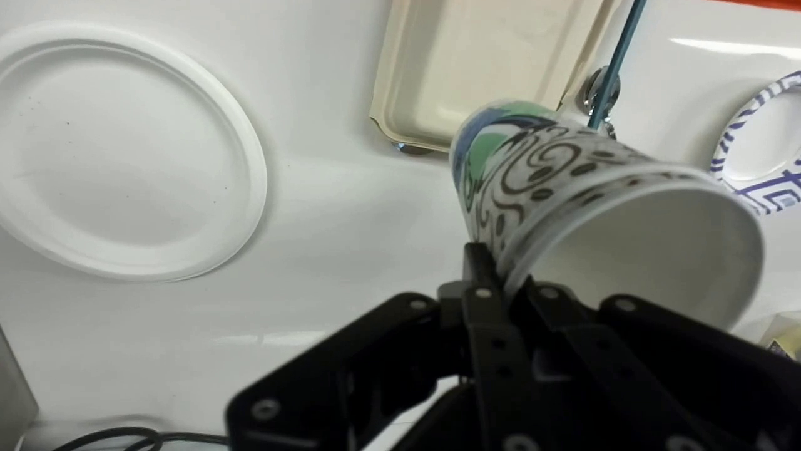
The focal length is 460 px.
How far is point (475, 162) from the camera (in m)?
0.196
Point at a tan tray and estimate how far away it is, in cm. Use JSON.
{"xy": [481, 56], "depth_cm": 31.4}
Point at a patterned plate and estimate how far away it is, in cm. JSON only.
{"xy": [763, 138], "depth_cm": 45.7}
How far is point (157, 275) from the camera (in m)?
0.434
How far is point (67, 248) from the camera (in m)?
0.410
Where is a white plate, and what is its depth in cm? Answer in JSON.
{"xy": [125, 156], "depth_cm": 38.6}
